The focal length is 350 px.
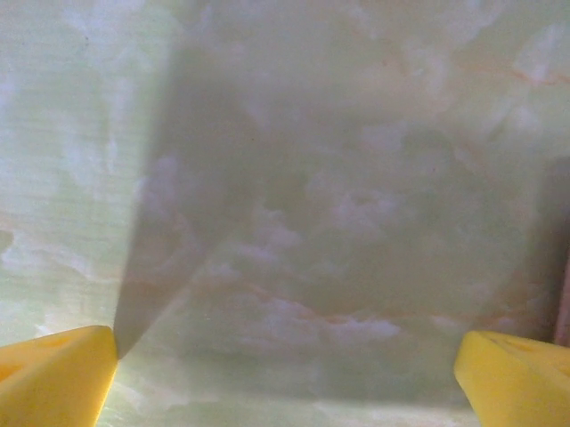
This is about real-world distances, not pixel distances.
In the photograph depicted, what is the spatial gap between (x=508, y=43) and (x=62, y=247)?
0.386ft

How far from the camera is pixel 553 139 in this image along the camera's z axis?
0.080 metres

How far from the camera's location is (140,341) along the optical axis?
0.094 meters

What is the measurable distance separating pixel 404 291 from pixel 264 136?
0.171 feet

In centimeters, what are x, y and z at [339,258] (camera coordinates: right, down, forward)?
(1.4, 1.1, 8.8)

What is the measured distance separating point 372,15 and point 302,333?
7.8 centimetres

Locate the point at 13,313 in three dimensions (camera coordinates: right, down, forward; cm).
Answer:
(-7.3, 2.7, 9.4)

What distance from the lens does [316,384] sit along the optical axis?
0.310ft

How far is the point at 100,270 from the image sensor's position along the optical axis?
0.091m

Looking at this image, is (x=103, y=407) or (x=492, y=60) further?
(x=103, y=407)

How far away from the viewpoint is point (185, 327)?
0.093 metres

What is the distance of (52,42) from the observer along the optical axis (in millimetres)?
80

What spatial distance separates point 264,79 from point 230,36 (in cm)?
1.2

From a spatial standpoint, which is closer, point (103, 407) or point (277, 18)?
point (277, 18)

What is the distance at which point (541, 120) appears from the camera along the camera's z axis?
0.262ft

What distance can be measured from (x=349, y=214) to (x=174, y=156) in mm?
45

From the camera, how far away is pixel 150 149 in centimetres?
8.4

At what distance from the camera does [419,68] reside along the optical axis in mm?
79

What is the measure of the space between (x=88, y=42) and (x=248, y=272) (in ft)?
0.218

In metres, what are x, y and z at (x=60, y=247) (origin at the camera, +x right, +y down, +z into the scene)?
(-0.058, 0.009, 0.090)
